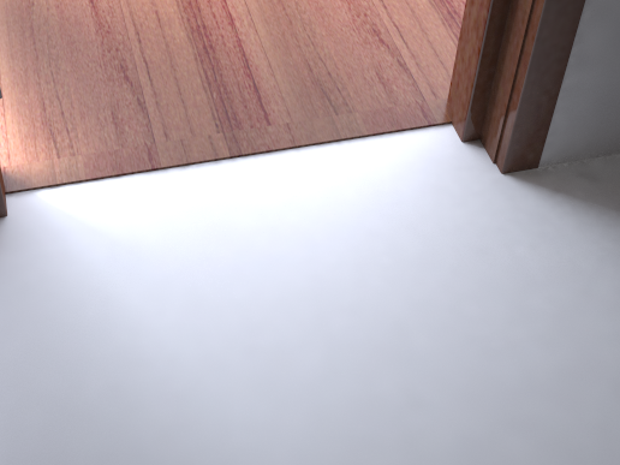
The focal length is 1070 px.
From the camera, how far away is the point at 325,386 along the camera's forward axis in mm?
1335

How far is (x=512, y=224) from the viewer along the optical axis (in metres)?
1.53

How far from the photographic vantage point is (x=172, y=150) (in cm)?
159

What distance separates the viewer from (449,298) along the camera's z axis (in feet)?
4.71

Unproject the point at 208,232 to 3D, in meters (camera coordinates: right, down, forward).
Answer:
(-0.14, 0.00, 1.49)

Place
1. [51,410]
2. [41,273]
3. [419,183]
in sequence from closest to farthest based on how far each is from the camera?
[51,410] → [41,273] → [419,183]

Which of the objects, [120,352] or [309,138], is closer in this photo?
[120,352]

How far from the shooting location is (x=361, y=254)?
1478 mm

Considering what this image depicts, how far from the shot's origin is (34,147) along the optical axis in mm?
1576

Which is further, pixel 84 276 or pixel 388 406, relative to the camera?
pixel 84 276

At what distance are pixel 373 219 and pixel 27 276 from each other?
0.49m

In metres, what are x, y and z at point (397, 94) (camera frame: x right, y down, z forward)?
(0.14, -0.22, 1.70)

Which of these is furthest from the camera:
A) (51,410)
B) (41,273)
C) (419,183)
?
(419,183)

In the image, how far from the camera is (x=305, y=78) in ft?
5.61

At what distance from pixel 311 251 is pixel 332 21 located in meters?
0.52

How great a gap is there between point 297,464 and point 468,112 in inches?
23.9

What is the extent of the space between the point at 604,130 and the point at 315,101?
435 millimetres

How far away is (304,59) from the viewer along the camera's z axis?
68.7 inches

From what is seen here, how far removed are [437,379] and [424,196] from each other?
0.31 m

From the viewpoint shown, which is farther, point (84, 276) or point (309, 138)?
point (309, 138)

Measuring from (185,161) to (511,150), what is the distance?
1.56 ft

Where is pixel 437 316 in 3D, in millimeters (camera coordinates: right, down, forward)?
(166, 108, 1416)

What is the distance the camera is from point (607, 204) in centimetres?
156
